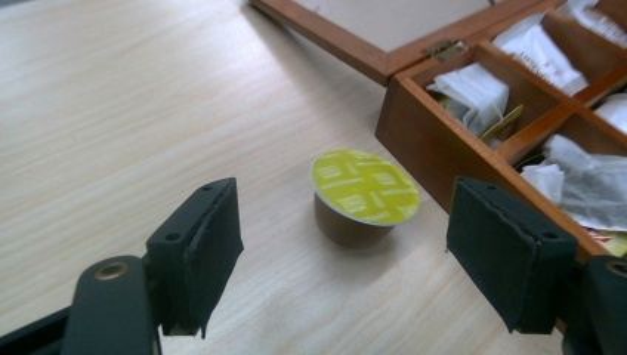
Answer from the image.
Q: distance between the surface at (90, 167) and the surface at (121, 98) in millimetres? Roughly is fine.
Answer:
~57 mm.
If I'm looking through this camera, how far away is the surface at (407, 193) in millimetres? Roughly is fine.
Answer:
~156 mm.
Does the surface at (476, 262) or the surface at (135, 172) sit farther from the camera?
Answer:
The surface at (135, 172).
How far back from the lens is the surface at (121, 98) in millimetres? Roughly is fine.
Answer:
~221 mm.
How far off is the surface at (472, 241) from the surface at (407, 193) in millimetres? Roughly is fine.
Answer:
~70 mm.
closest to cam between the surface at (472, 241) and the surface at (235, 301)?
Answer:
The surface at (472, 241).
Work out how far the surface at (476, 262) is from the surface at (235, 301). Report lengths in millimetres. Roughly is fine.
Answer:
~114 mm.
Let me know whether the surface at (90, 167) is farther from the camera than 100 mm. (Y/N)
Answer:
Y.
